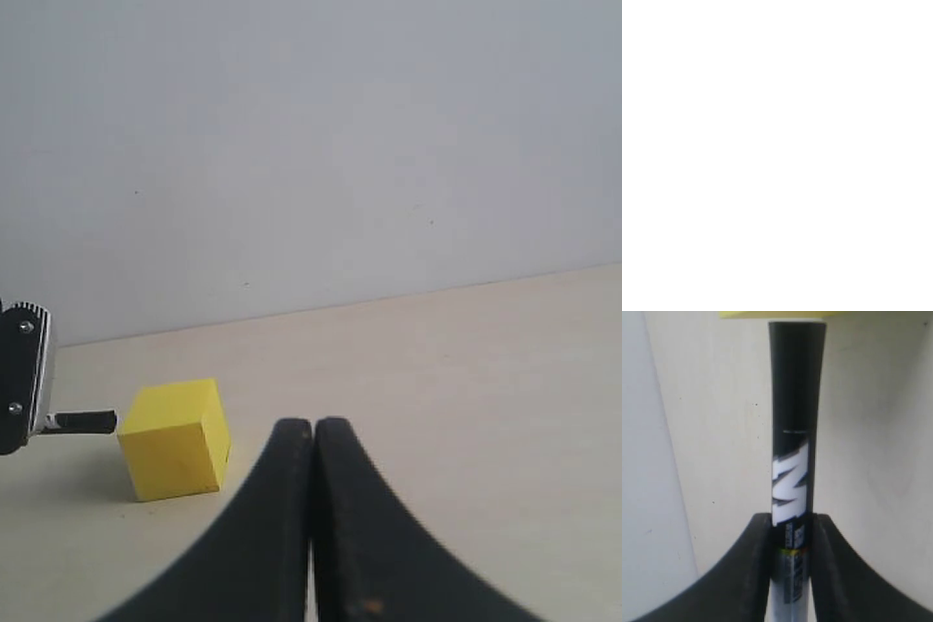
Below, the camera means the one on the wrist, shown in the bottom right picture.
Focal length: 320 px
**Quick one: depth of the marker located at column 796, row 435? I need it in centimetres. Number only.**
8.9

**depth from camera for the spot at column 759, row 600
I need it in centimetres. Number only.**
8.2

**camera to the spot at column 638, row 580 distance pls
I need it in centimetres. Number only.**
34.6

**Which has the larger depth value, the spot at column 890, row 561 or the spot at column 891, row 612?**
spot at column 890, row 561

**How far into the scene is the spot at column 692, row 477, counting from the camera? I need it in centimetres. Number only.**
33.6

